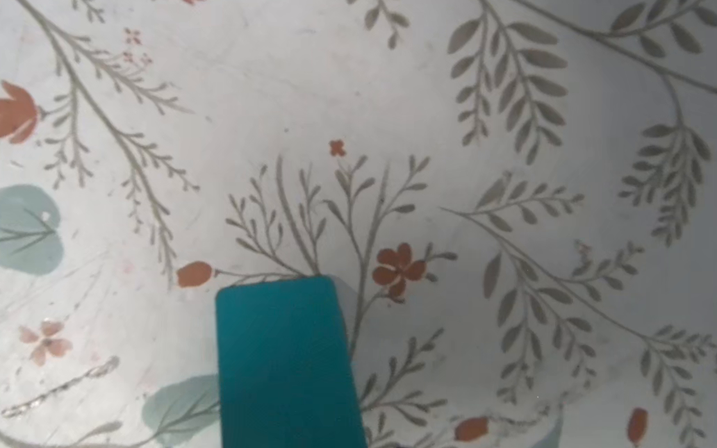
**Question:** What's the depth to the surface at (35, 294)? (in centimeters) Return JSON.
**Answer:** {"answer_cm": 10.0}

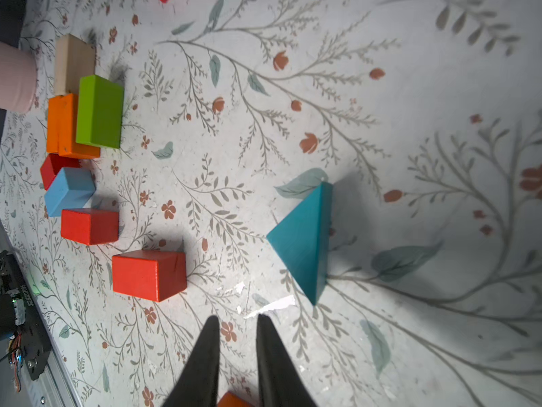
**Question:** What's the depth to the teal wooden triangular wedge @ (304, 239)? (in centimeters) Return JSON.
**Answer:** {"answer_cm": 11.5}

